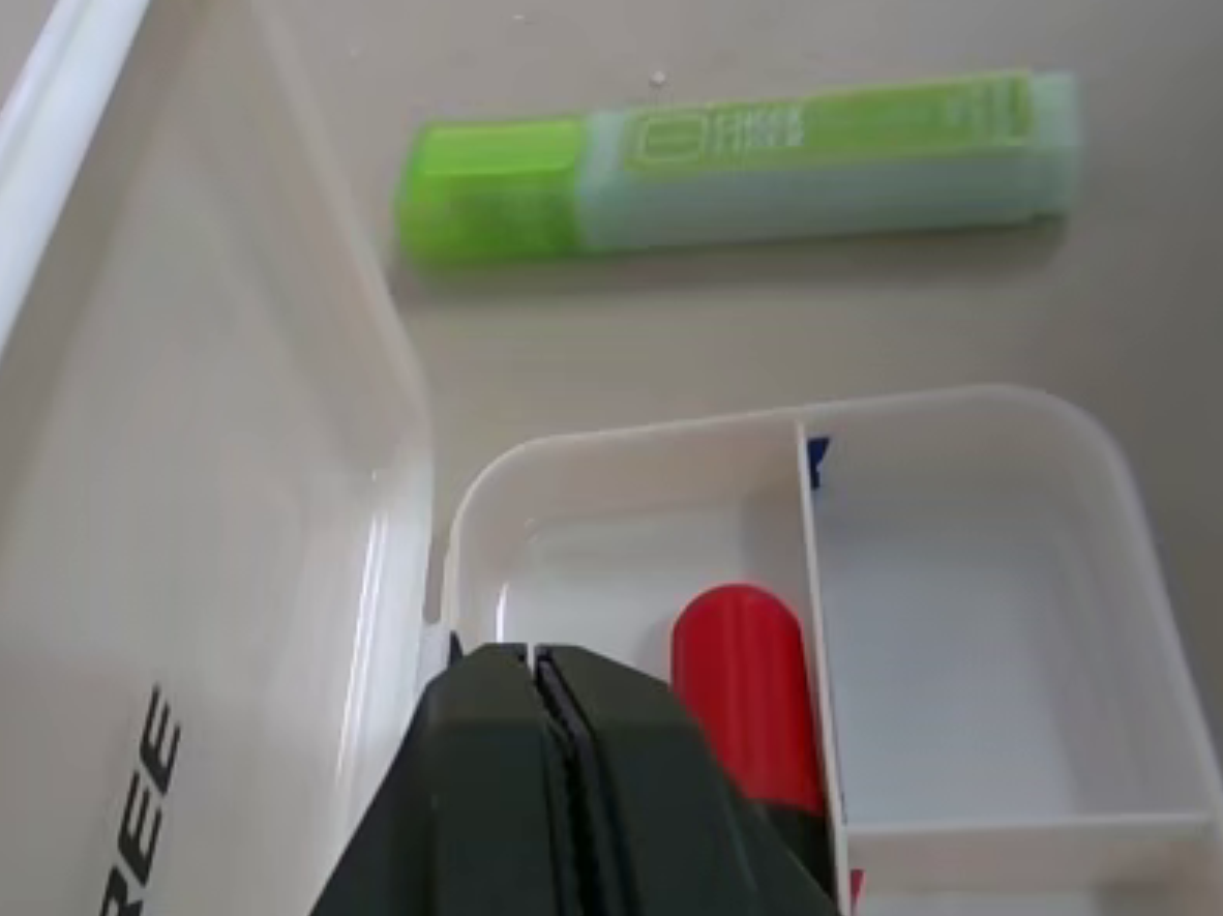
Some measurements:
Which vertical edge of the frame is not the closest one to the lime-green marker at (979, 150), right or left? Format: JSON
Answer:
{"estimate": "left"}
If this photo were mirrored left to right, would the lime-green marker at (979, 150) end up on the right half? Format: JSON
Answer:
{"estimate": "no"}
